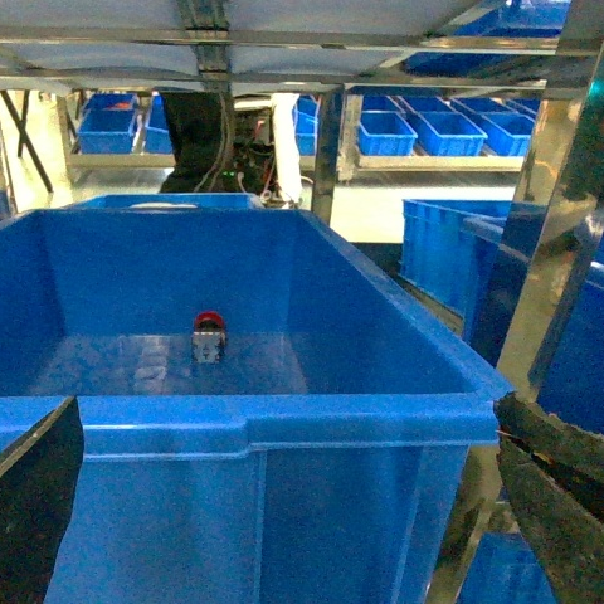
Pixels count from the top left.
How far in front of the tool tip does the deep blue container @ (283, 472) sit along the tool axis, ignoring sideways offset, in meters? 0.072
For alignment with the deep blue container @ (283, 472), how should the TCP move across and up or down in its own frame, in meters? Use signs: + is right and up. [0.010, -0.094]
